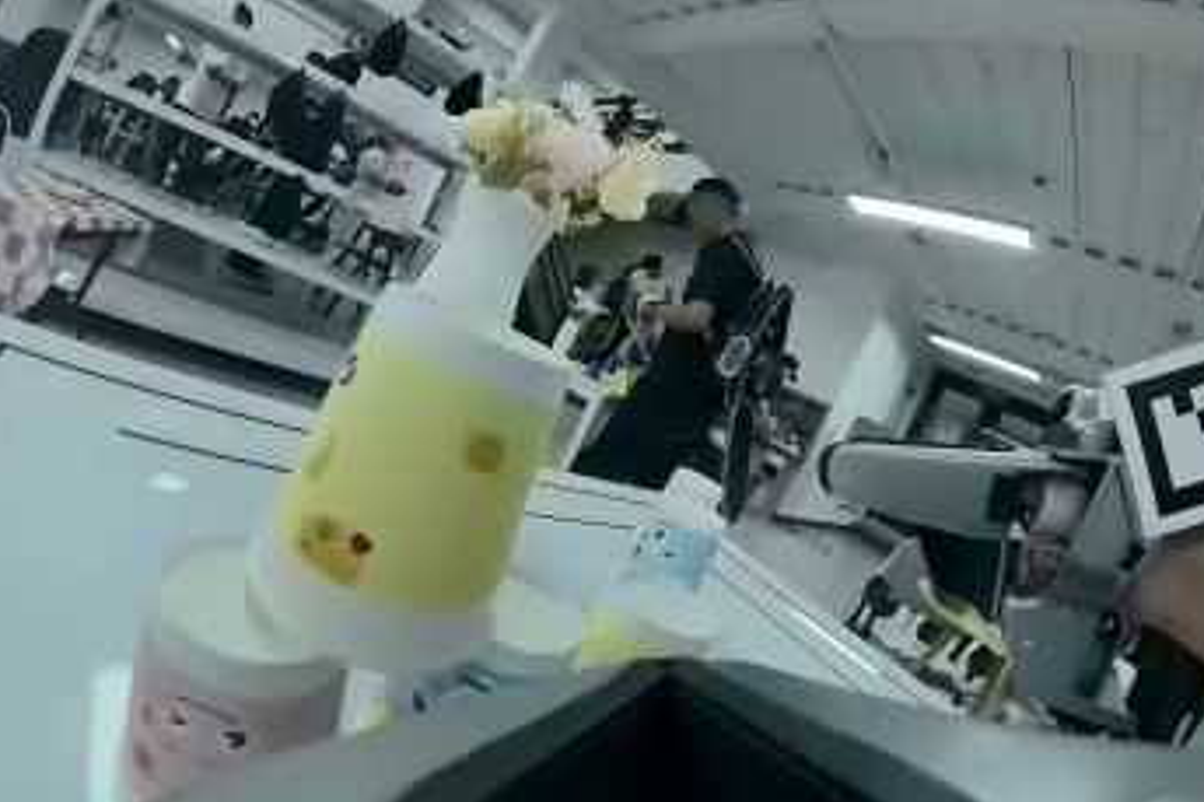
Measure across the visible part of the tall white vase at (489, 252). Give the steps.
True size ~ 6.3 cm
Endpoints: (447, 231), (525, 270)
Apparent size = sqrt((525 - 447)**2 + (270 - 231)**2) = 87 px
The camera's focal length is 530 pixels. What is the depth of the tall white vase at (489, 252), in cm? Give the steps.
Depth = focal length * true size / apparent size = 530 * 6.3 / 87 = 38.4 cm
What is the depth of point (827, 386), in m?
4.872
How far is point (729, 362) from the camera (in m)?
1.628
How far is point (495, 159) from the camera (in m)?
0.334
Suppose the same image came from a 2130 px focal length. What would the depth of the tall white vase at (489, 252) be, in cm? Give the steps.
Depth = focal length * true size / apparent size = 2130 * 6.3 / 87 = 154.2 cm
